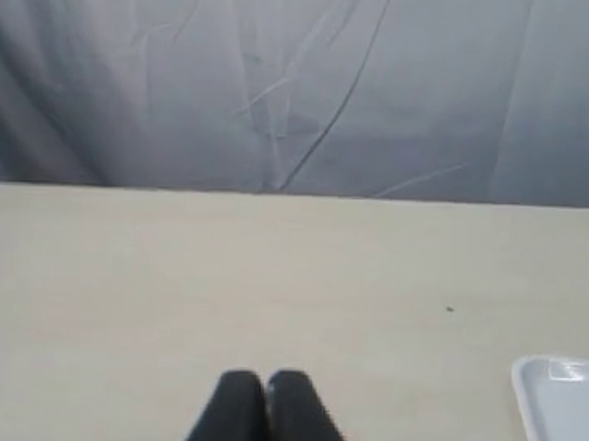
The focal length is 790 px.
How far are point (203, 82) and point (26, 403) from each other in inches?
18.16

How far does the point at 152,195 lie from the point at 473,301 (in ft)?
1.00

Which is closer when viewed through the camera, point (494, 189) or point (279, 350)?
point (279, 350)

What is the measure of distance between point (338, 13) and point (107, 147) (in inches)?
12.31

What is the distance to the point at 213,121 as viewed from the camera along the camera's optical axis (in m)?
0.88

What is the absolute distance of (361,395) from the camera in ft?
1.71

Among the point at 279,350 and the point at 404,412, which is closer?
the point at 404,412

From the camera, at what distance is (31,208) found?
0.69 m

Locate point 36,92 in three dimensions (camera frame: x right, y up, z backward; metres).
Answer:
(-0.303, 0.150, -0.917)

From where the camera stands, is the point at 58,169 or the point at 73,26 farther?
the point at 58,169

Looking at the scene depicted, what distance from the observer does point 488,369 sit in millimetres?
560

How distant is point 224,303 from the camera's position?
0.60 metres

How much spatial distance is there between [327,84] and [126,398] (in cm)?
47.0

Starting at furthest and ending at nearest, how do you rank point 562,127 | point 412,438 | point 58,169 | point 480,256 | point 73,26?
point 58,169 > point 562,127 > point 73,26 > point 480,256 > point 412,438

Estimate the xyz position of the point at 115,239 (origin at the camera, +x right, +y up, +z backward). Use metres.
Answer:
(-0.151, -0.016, -0.662)

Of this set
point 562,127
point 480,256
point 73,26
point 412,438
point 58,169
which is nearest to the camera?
point 412,438

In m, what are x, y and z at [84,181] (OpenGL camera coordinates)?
(-0.265, 0.050, -0.989)

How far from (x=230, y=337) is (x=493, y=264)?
253 mm

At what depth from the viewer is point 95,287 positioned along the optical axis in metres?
0.60

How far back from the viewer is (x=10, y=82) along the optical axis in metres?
0.93

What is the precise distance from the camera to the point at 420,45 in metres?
0.84

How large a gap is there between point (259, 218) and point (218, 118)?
20.1 centimetres

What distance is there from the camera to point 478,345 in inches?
22.98
